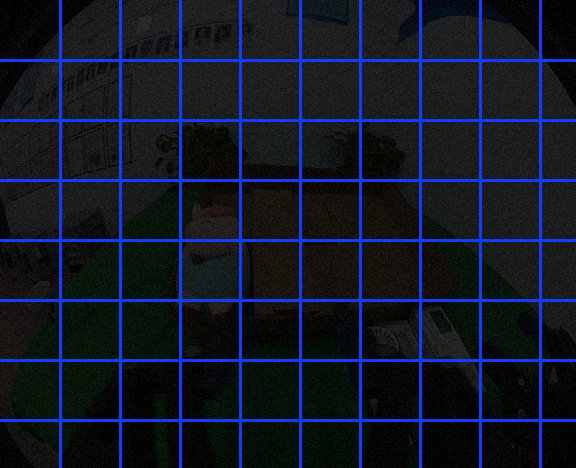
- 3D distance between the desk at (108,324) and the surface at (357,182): 69.6 cm.
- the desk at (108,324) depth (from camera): 29.3 cm.
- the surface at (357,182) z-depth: 59.4 cm.
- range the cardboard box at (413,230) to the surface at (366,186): 20.4 cm.
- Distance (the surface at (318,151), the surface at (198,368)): 156.1 cm.
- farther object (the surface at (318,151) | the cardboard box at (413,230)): The surface at (318,151).
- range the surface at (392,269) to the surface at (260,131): 129.9 cm.
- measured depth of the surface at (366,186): 60.2 cm.
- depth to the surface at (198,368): 6.7 cm.
